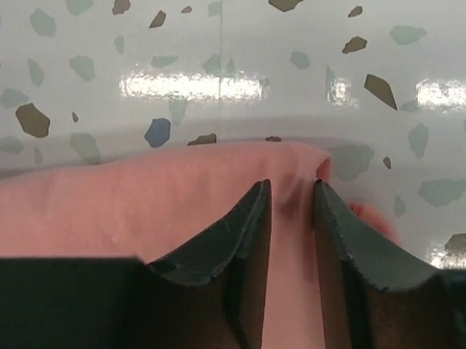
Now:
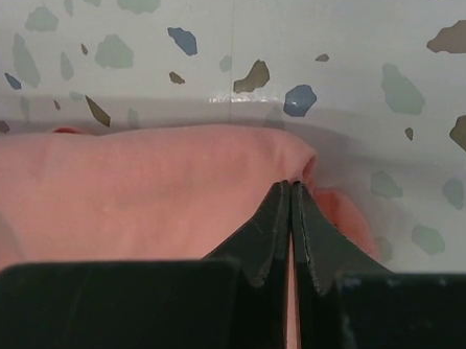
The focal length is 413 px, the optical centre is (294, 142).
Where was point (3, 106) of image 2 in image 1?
out of view
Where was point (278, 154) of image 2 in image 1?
moved
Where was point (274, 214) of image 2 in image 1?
on the gripper
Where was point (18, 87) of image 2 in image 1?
out of view
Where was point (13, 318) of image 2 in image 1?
on the gripper
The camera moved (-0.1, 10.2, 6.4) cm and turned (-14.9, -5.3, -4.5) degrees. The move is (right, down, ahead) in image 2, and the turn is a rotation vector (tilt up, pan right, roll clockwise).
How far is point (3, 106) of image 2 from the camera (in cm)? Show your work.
Match in image 1: out of view, so can't triangulate
Depth by eye: about 22.4 cm
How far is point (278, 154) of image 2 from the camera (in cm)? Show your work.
Match in image 1: it moved, so can't triangulate
Depth by eye: about 15.7 cm
